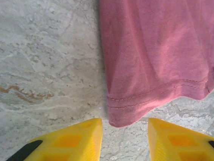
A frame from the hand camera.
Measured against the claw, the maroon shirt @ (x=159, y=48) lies right.
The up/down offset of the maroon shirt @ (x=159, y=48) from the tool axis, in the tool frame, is 4.0cm up.
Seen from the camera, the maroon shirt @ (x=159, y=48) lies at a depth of 10.9cm.
